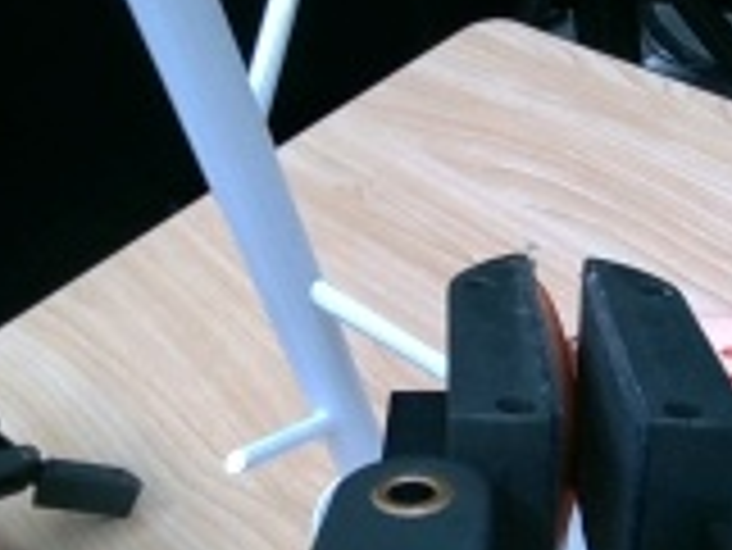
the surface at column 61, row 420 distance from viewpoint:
48.5cm.
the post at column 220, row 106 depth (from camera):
24.1cm.
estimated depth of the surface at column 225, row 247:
55.1cm.
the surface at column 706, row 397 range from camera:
7.9cm.
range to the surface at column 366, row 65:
122.4cm.
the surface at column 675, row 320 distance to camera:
9.3cm.
